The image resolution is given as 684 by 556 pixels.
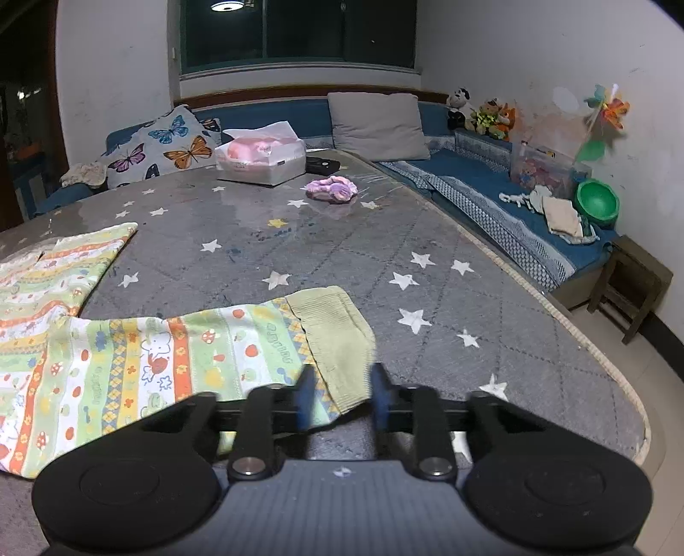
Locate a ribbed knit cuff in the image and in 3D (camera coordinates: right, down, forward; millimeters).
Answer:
(338, 342), at (-2, 27, 188)

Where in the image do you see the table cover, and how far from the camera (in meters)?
[428, 240], 0.309 meters

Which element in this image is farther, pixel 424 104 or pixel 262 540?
pixel 424 104

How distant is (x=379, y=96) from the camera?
1.658 m

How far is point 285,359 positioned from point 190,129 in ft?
5.374

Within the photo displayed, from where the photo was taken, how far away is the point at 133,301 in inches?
8.84

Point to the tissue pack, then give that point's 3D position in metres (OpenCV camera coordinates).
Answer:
[261,161], at (-0.112, -0.189, 0.407)

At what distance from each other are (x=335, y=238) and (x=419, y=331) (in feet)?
0.449

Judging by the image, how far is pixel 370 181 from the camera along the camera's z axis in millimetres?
444

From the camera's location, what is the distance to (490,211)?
1.187 m

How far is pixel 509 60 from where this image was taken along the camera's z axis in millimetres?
1425

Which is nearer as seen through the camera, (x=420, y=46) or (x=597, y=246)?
(x=597, y=246)

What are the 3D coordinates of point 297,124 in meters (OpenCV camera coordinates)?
(-0.263, -1.022, 1.682)

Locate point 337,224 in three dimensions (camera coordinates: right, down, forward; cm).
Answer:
(-0.4, -7.6, 33.1)

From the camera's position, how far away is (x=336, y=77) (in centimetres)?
211.3

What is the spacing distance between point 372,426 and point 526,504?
12.0cm

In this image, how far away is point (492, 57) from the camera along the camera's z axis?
1.539 metres

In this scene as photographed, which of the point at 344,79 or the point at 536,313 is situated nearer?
the point at 536,313

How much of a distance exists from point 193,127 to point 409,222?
1529 mm

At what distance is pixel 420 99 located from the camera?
2.216 metres
